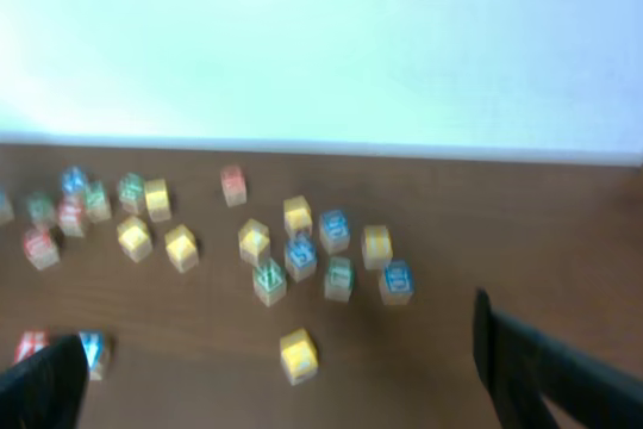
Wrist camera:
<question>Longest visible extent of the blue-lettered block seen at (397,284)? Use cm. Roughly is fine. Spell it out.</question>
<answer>six centimetres</answer>
